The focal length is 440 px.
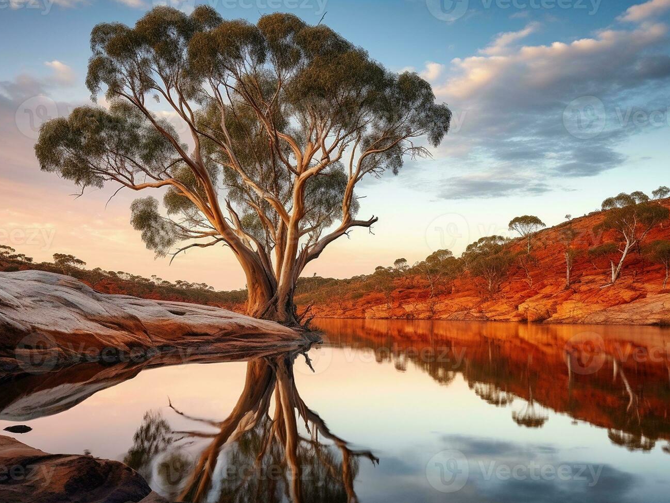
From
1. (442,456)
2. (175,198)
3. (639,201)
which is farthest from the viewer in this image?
(639,201)

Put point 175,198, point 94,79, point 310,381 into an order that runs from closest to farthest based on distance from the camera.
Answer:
point 310,381 → point 94,79 → point 175,198

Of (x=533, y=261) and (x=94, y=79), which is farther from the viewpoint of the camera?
(x=533, y=261)

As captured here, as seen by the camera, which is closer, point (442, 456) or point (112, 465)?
point (112, 465)

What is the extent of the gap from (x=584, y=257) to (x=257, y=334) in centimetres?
4440

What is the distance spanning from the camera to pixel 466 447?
409 cm

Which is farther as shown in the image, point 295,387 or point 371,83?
point 371,83

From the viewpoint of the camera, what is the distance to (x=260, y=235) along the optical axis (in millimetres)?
27816

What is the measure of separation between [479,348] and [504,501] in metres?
11.9

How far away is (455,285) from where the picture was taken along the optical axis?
57766 mm

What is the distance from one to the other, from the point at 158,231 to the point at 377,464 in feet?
69.7

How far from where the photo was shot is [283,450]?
12.9ft

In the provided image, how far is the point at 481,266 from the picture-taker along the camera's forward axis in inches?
2001

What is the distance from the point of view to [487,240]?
6568cm

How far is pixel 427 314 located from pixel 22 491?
153 feet

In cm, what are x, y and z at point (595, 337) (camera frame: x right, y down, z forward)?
(1111, 368, 1847)

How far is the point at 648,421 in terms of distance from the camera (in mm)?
4803

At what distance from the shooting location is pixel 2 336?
777 cm

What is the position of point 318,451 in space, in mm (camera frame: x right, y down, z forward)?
(-147, 1793, 3950)

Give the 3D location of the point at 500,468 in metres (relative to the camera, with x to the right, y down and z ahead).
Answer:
(1.33, 1.75, 3.50)

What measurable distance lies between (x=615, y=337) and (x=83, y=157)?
76.9 ft

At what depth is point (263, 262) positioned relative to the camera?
18.7 metres

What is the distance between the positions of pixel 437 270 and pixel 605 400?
183 ft
